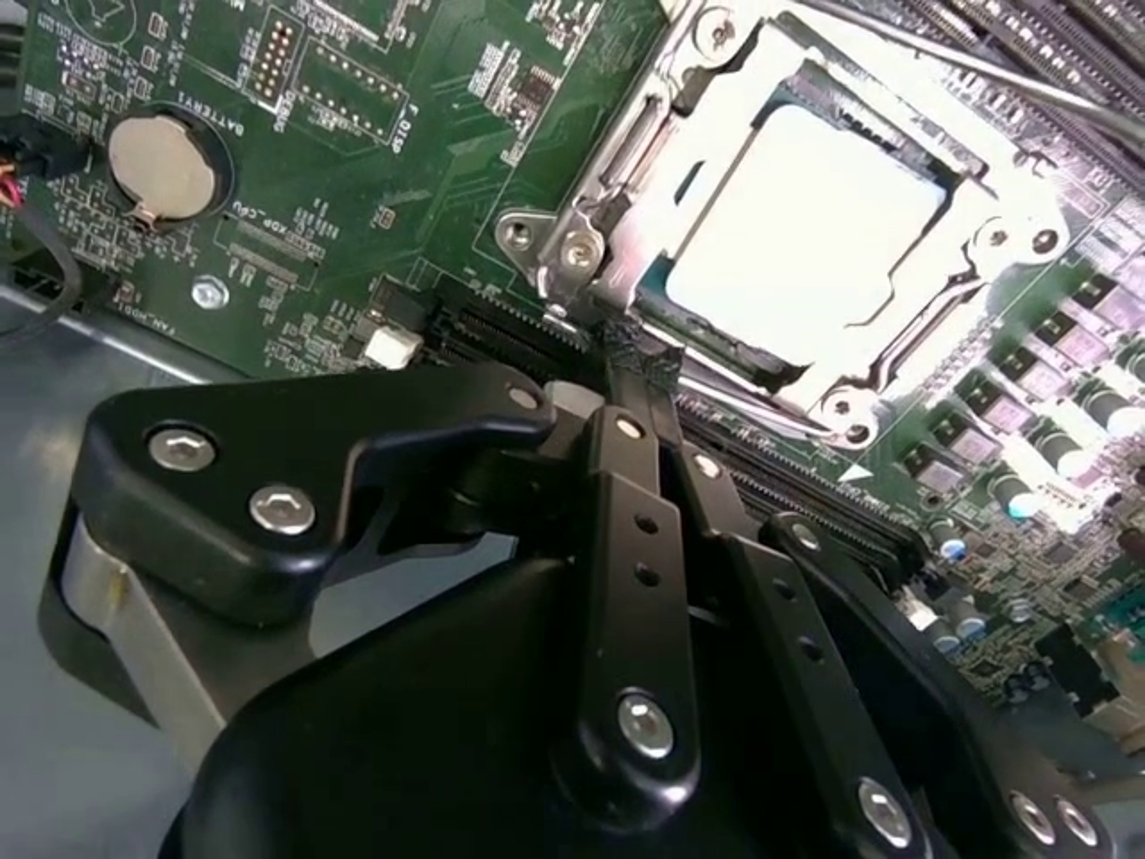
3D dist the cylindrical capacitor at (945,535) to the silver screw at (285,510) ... 0.167m
